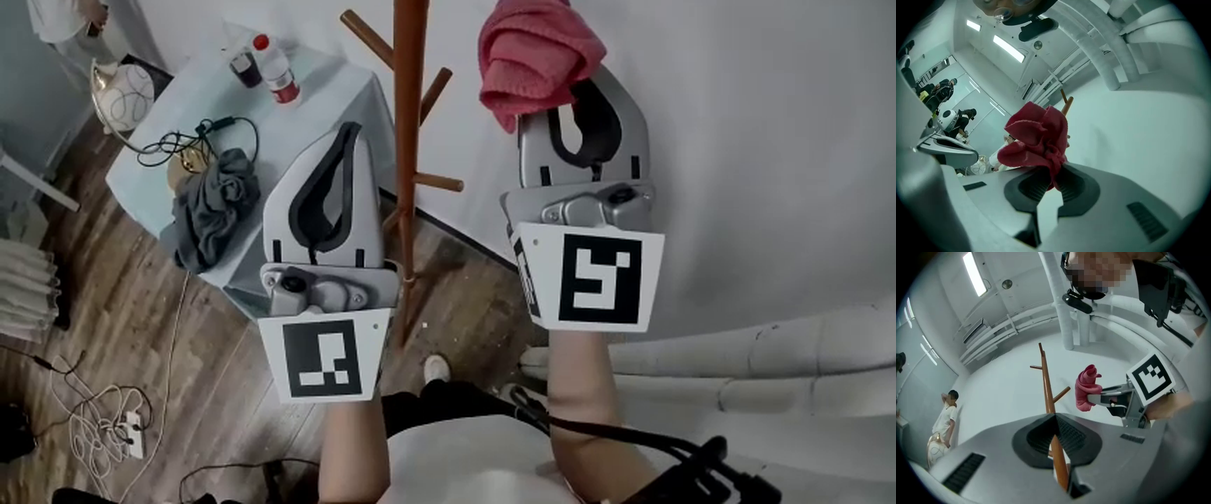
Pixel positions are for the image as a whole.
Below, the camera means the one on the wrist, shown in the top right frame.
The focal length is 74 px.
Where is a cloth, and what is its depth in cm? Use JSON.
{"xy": [1039, 135], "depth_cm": 7.8}
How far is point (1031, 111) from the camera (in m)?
0.075
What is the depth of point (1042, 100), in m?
1.849
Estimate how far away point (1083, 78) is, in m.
1.474
